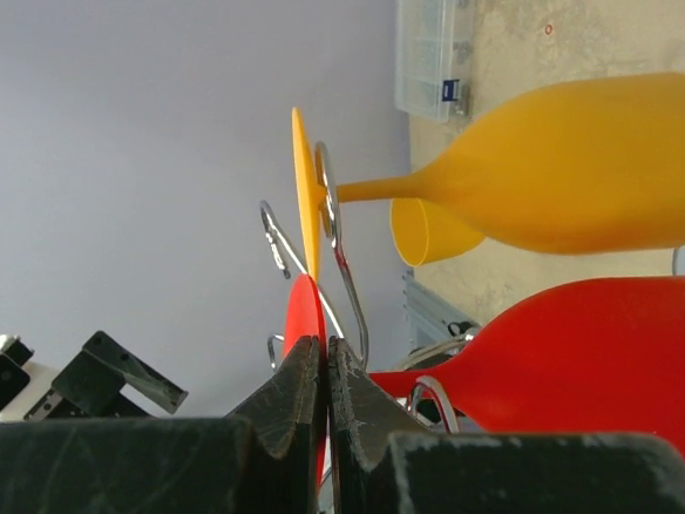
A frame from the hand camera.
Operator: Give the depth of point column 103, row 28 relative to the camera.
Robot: Roughly 67.7 centimetres.
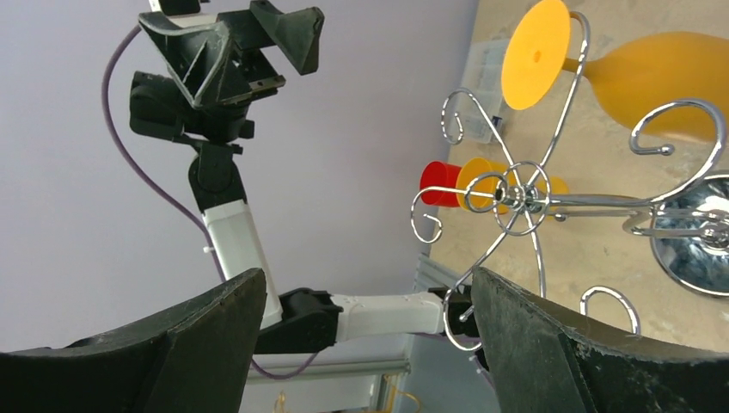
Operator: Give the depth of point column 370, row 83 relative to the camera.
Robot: Roughly 82.9 centimetres.
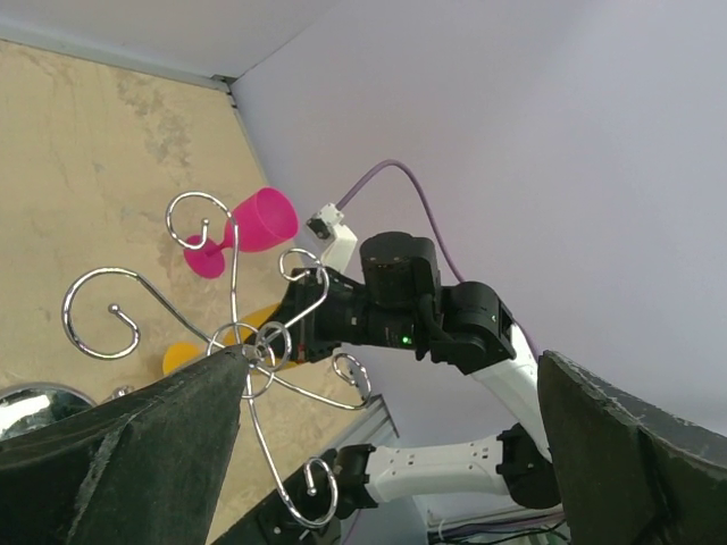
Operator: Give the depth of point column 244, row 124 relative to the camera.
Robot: Roughly 105.4 centimetres.
